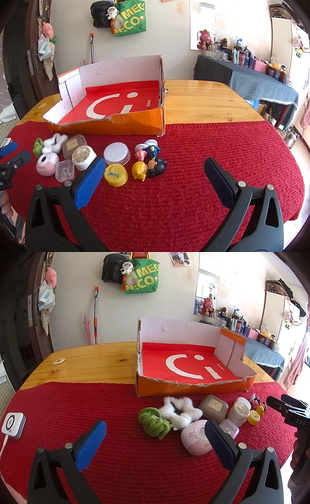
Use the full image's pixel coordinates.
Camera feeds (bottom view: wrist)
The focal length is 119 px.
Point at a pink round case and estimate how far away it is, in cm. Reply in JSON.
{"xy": [195, 438], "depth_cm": 12.5}
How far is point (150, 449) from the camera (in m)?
0.133
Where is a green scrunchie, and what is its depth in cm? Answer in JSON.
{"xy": [153, 423], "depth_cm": 13.7}
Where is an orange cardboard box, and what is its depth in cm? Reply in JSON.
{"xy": [189, 387], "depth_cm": 18.0}
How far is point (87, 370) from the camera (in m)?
0.273
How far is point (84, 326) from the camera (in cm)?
101.0
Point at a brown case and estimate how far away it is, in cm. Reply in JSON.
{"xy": [212, 408], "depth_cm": 16.9}
